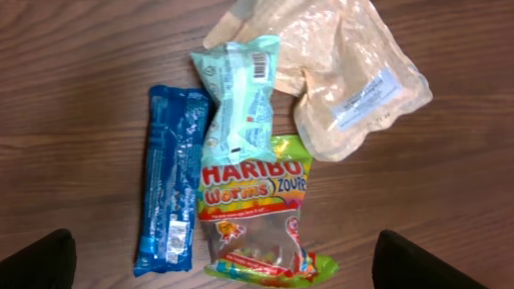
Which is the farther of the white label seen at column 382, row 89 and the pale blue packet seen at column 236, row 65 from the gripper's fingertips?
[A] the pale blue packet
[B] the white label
B

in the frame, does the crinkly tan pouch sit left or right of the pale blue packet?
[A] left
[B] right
B

